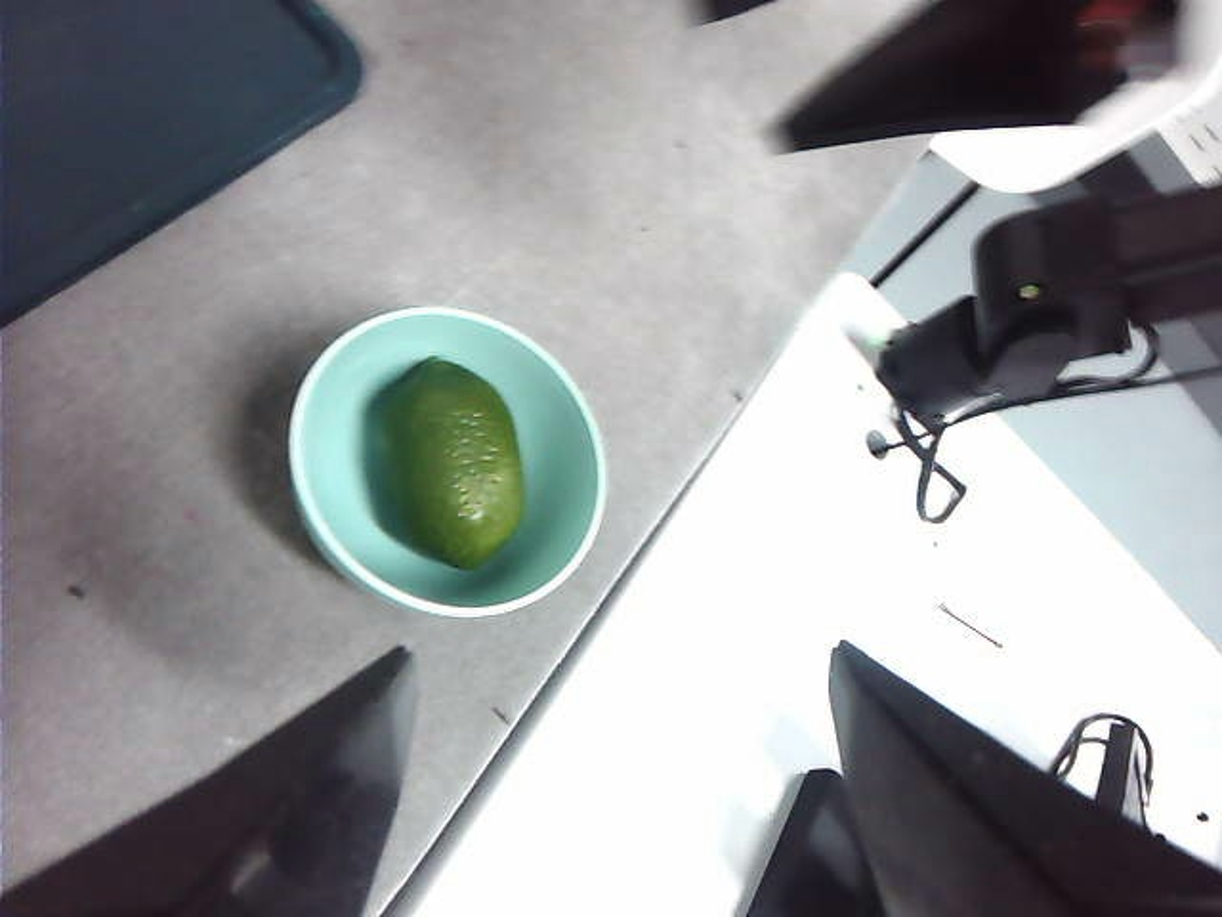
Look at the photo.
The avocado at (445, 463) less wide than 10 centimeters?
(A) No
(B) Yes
B
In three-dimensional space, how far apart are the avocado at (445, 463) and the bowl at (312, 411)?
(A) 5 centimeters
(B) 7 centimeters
A
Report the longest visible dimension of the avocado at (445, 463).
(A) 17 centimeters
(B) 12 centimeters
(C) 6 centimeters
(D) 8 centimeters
D
